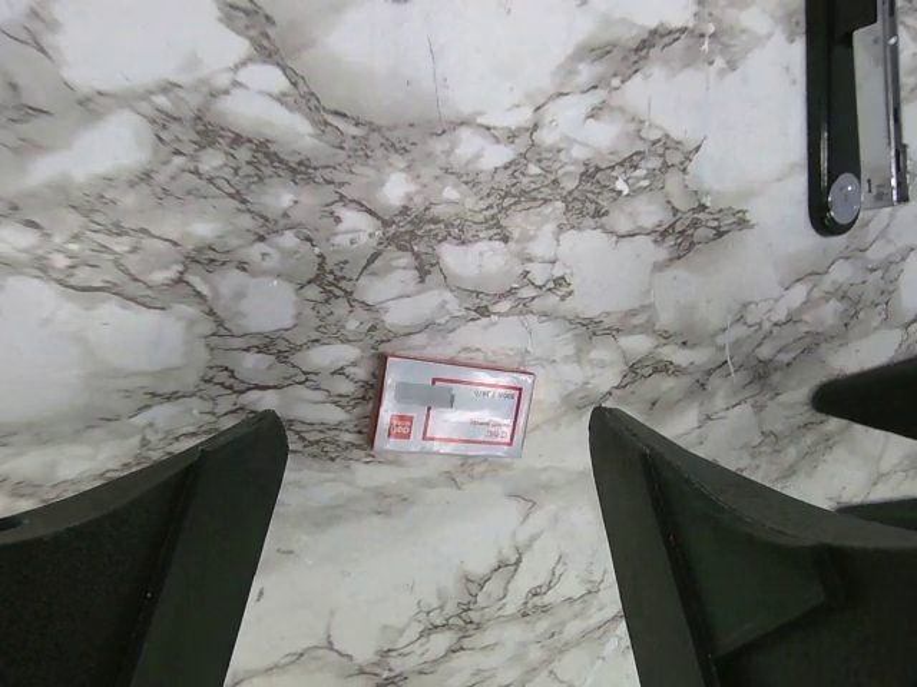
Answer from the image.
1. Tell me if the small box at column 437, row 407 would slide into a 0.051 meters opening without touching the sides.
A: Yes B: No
A
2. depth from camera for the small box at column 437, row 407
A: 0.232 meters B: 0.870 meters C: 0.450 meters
A
